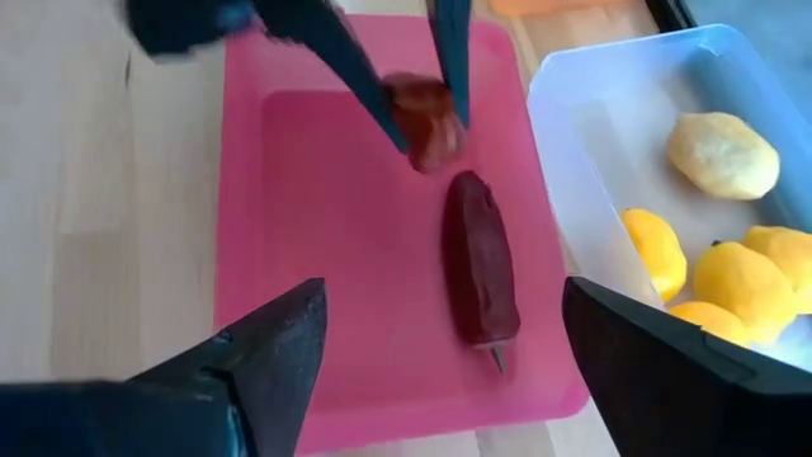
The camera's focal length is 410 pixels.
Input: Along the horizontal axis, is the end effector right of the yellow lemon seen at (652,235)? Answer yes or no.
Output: No.
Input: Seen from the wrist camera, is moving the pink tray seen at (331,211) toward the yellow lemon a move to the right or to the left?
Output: Right.
